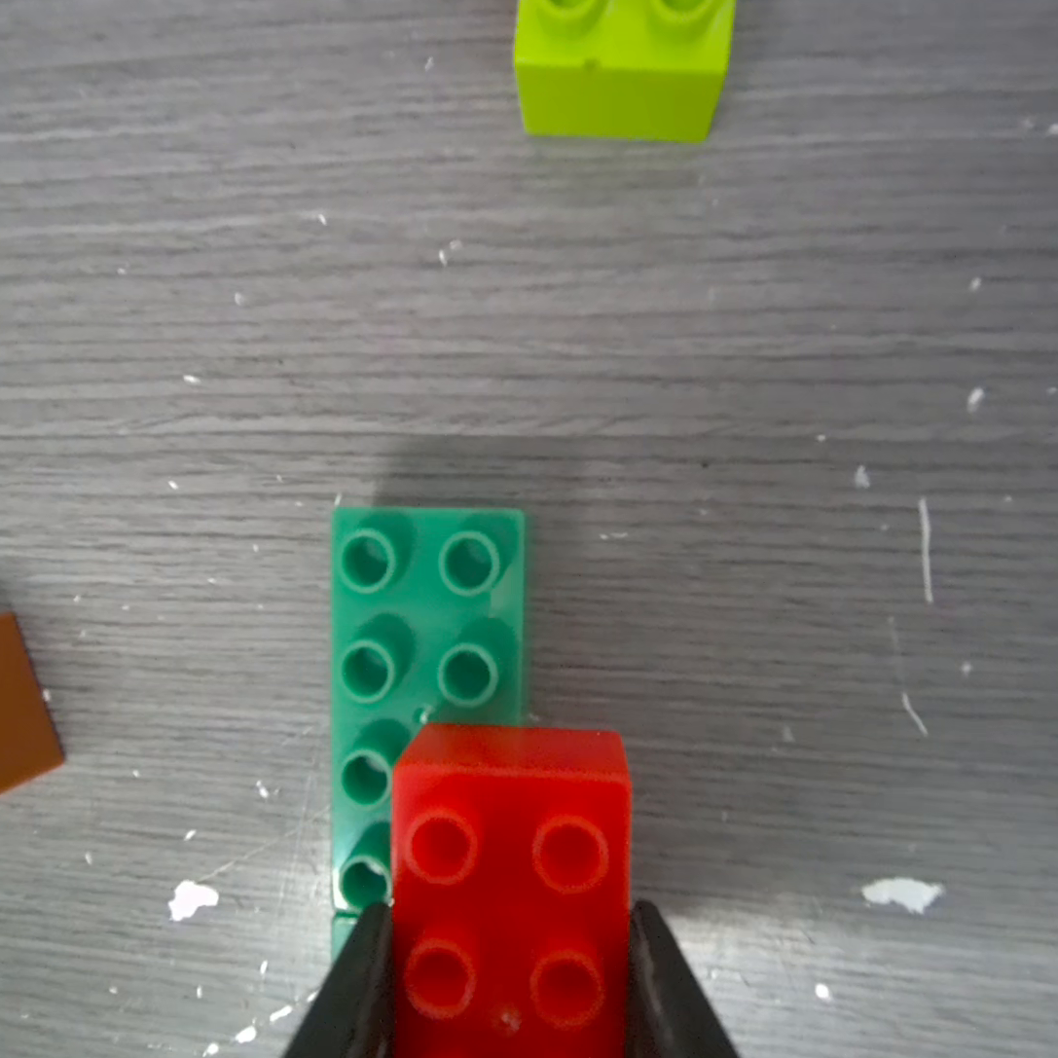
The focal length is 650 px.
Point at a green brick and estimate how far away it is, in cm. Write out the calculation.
Position in the image: (624, 38)
Opposite edges: (514, 56), (728, 56)
Apparent span = 728 - 514 = 214 px
Physical span: about 3.1 cm
Distance from the camera = focal length * physical span / apparent span = 650 * 3.1 / 214 = 9.4 cm
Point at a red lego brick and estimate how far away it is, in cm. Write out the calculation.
Position in the image: (514, 805)
Opposite edges: (394, 932), (627, 933)
Apparent span = sqrt((627 - 394)^2 + (933 - 932)^2) = 233 px
Physical span: about 3.0 cm
Distance from the camera = focal length * physical span / apparent span = 650 * 3.0 / 233 = 8.4 cm
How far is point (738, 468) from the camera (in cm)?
11.4
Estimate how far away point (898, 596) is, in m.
0.112
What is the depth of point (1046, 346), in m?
0.106
